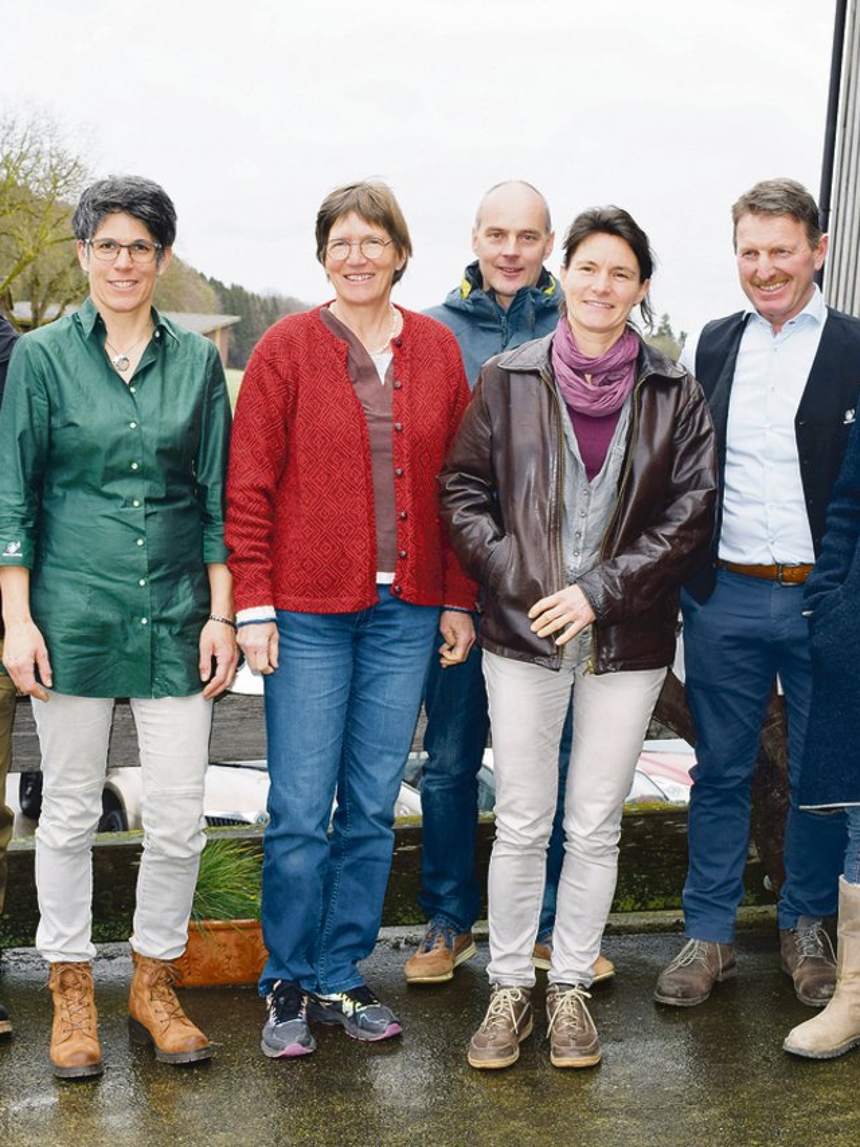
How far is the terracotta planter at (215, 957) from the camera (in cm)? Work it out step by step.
Edges: (175, 961), (265, 960)
Actual size ≈ 24.0 cm
Size in pixels = √((265 − 175)² + (961 − 960)²) = 90 px
Focal length ≈ 1450 px
Depth = focal length × actual size / size in pixels = 1450 × 24.0 / 90 = 386.7 cm
